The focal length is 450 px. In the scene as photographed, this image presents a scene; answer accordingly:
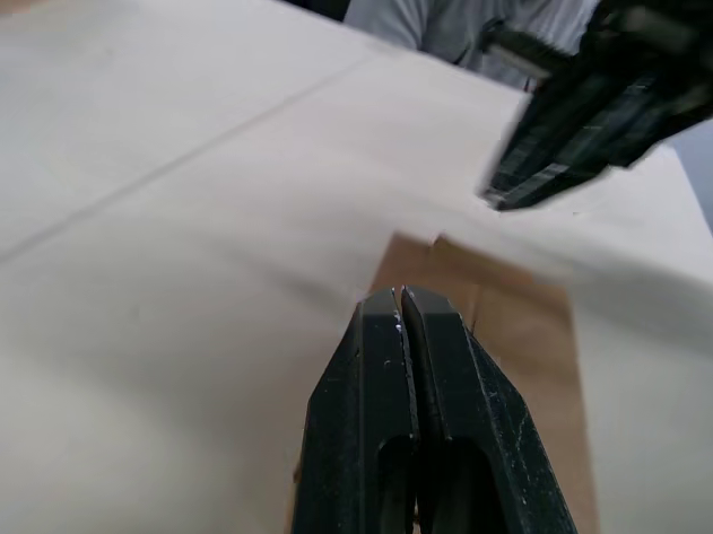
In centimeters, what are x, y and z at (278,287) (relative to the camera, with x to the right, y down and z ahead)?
(-3.6, 0.9, 20.6)

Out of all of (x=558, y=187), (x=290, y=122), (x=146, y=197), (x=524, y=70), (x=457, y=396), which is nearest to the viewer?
(x=457, y=396)

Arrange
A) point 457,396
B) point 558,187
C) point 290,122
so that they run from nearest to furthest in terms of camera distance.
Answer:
point 457,396, point 558,187, point 290,122

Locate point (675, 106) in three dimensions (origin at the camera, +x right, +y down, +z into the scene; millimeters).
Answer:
(94, -47, 130)

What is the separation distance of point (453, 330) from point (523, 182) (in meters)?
0.06

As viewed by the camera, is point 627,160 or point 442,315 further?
point 627,160

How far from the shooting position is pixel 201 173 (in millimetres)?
261

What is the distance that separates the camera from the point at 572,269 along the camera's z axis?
272 mm

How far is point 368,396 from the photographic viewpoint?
0.200 feet

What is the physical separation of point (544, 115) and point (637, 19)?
0.04 metres

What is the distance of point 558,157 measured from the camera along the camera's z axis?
0.382 ft

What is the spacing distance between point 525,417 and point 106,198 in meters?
0.23

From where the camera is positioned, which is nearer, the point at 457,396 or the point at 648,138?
the point at 457,396

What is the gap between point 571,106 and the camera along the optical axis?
126 millimetres

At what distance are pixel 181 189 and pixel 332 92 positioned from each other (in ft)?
0.69

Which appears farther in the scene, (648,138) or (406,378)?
(648,138)

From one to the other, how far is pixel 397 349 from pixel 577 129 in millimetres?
90

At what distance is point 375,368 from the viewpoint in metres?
0.07

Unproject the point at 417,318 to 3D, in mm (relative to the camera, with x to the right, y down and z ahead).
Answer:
(10, 9, 75)

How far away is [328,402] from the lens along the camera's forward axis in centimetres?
6.3

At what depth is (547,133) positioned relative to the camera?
12.0 cm

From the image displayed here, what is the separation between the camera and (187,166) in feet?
0.86

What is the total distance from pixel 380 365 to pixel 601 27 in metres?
0.14
